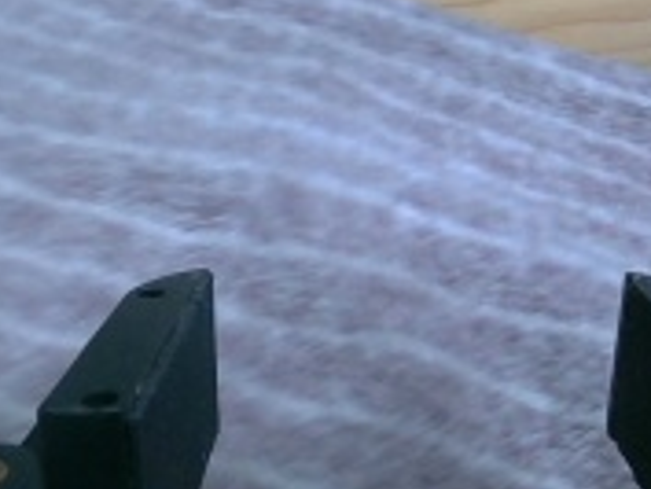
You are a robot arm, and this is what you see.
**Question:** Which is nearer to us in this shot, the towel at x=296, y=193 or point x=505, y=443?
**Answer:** point x=505, y=443

